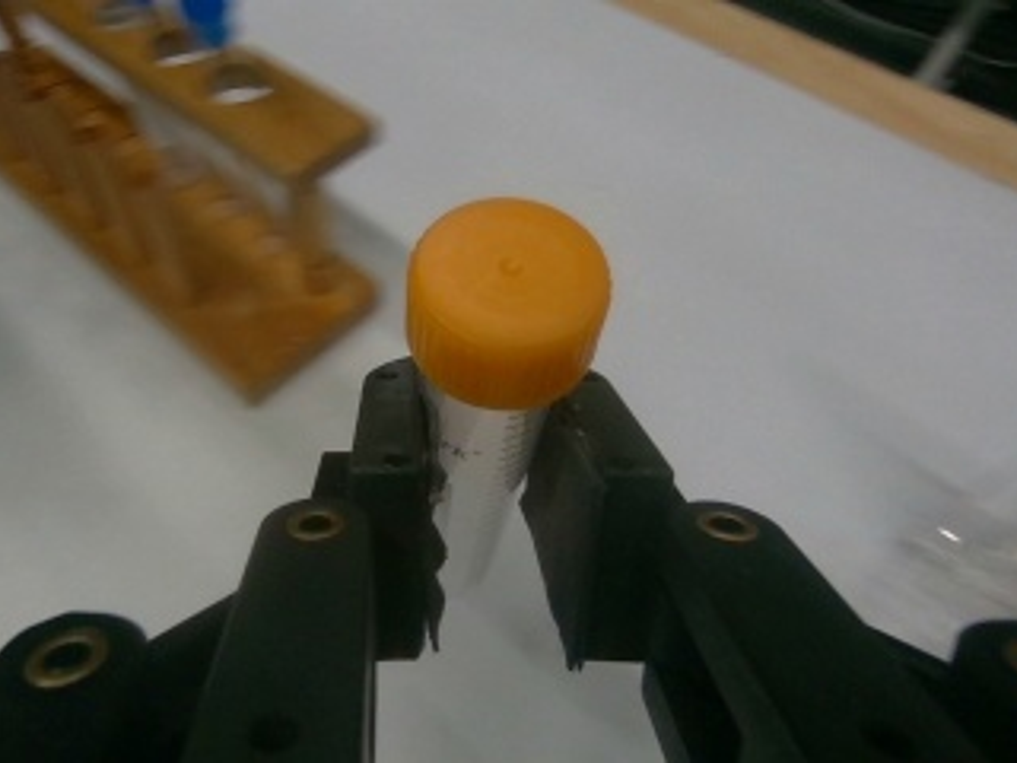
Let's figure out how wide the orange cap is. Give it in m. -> 0.016
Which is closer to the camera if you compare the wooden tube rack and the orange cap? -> orange cap
